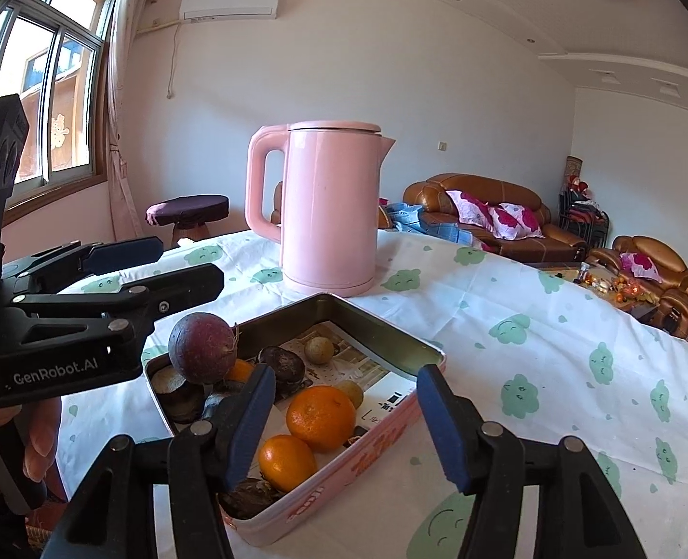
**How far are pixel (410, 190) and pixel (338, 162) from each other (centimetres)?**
246.9 cm

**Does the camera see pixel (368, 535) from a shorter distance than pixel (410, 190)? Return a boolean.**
true

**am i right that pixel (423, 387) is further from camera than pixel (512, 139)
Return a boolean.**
false

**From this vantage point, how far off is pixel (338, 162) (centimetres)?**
33.7 cm

